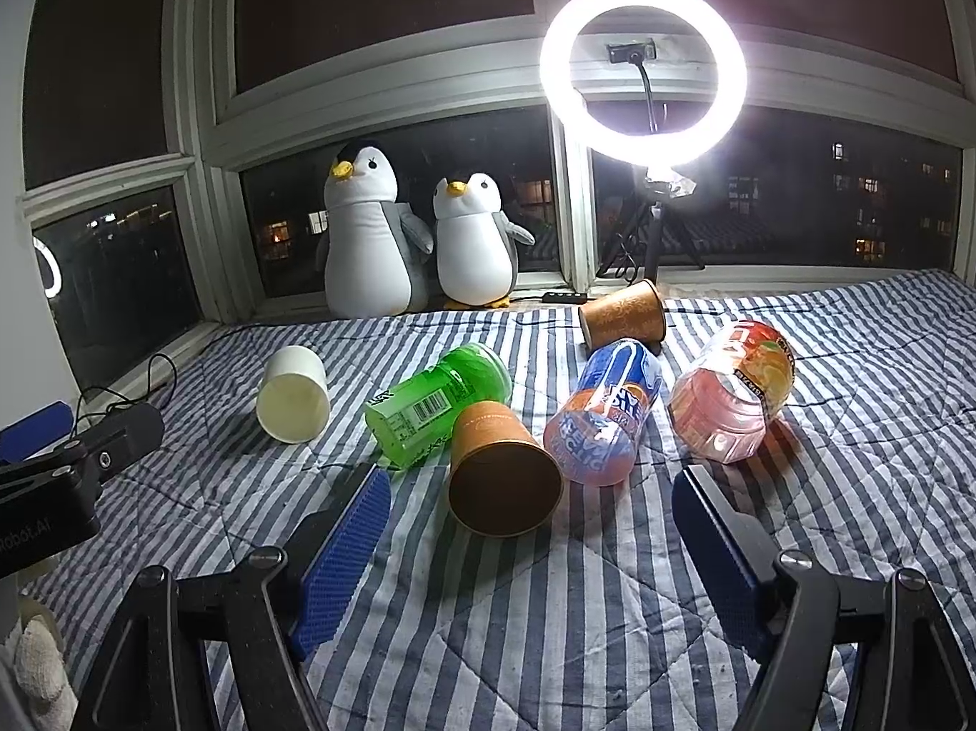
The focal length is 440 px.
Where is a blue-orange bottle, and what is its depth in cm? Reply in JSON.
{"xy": [592, 435], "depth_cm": 28.5}
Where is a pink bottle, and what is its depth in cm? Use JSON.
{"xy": [727, 399], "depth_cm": 29.1}
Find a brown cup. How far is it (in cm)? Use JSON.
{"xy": [505, 482], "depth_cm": 28.3}
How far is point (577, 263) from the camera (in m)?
0.726
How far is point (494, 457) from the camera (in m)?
0.271
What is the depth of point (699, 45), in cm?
51.4
